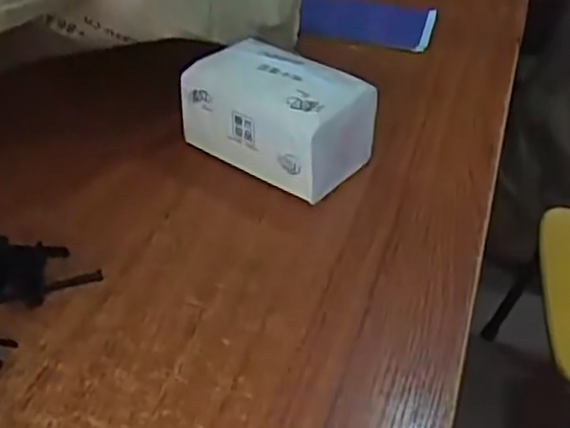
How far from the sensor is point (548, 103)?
3.959 ft

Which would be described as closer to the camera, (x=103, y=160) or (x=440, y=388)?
(x=440, y=388)

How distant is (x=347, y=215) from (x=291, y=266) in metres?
0.070

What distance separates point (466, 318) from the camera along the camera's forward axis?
0.426 metres

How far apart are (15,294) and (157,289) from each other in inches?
3.44

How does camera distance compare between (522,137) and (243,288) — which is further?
(522,137)

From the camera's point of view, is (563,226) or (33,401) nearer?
(33,401)

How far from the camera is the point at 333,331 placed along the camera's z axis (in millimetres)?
415

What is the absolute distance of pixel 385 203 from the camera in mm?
510

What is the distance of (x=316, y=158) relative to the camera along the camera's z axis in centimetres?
48.1

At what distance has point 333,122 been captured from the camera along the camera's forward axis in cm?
47.9

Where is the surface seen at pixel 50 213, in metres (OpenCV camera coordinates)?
(-0.173, 0.000, 0.500)

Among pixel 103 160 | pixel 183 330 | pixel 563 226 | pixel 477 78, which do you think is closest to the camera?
pixel 183 330

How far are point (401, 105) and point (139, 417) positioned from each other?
0.367 metres

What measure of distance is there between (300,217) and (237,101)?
99 millimetres

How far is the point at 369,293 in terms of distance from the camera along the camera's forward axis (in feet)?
1.458

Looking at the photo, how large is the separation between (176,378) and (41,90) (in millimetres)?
311

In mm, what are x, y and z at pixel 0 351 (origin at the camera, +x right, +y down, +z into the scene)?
(-164, 79, 392)

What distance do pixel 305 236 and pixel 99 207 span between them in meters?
0.156

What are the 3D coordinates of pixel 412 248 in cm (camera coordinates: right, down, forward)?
(9.1, 2.5, 47.4)

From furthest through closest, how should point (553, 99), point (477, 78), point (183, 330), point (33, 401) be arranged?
point (553, 99), point (477, 78), point (183, 330), point (33, 401)

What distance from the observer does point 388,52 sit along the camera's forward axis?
0.700 meters

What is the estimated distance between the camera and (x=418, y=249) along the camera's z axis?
47.5 cm
